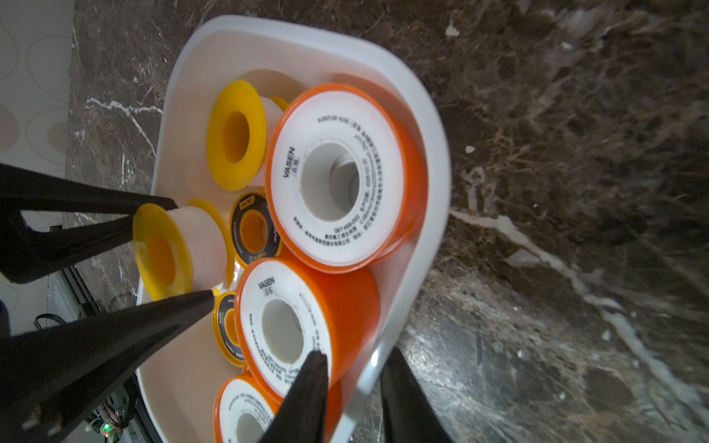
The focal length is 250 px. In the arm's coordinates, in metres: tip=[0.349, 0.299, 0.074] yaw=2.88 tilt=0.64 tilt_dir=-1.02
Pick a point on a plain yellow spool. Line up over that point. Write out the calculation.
Plain yellow spool: at (164, 249)
Going straight down, the gripper lands at: (403, 307)
Error right in the picture ~ -0.107 m
Error up in the picture ~ 0.033 m
Picture right, in the arm's axes = (cos(yaw), sin(yaw)) = (cos(2.88), sin(2.88)) = (-0.966, 0.259)
Picture up, in the arm's axes = (-sin(yaw), cos(yaw)) = (-0.259, -0.966)
Move = error right * picture right + error up * picture up = -0.107 * (-0.966, 0.259) + 0.033 * (-0.259, -0.966) = (0.095, -0.060) m
New position = tip + move = (0.349, 0.299) + (0.095, -0.060) = (0.444, 0.239) m
Length of the move = sqrt(0.095**2 + (-0.060)**2) = 0.112 m
Lined up to begin with (within 0.02 m)? 0.112 >= 0.02, so no
